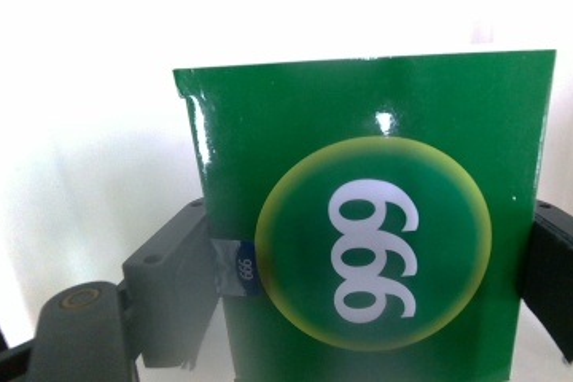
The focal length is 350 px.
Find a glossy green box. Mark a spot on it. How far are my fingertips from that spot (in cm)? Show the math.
Where the fingertips would meet: pixel (361, 210), depth ≈ 11.2 cm
Glossy green box: pixel (368, 156), depth ≈ 7.1 cm
Ahead = object depth - fingertip depth = 7.1 - 11.2 = -4.1 cm
Right of the fingertips ≈ -0.2 cm
Down from the fingertips ≈ -1.3 cm
Distance = √(ahead² + right² + down²) = √((-4.1)² + (-0.2)² + (-1.3)²) = 4.3 cm
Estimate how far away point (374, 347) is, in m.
0.083
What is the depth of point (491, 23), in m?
0.169
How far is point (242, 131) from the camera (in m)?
0.071
